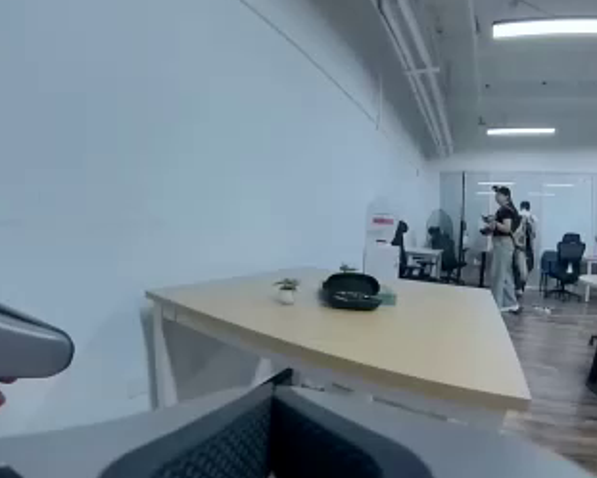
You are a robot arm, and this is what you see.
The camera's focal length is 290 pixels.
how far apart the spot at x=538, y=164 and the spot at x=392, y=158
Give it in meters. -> 3.249 meters.
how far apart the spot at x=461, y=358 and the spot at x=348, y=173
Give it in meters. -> 2.093 meters.
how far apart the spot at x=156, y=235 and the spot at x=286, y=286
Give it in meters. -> 0.527 meters.
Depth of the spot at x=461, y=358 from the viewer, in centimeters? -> 51.5 centimeters.
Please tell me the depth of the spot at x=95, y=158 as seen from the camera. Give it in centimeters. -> 77.5 centimeters.
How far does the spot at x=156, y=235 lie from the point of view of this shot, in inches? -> 38.9 inches.
